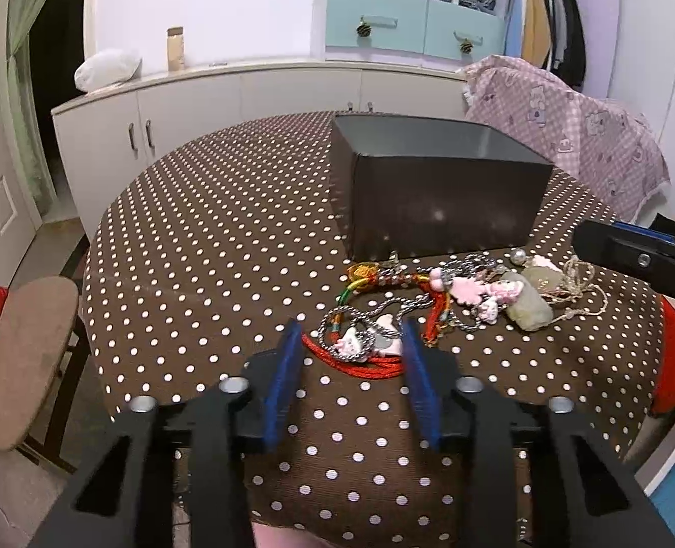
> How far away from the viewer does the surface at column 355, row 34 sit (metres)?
The camera is 0.831 metres from the surface at column 355, row 34.
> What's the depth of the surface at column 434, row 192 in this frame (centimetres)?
Somewhere near 16.4 centimetres.
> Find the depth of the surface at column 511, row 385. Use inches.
It's 4.9 inches away.
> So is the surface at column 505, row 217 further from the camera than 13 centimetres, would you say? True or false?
True
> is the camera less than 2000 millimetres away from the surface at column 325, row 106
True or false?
True
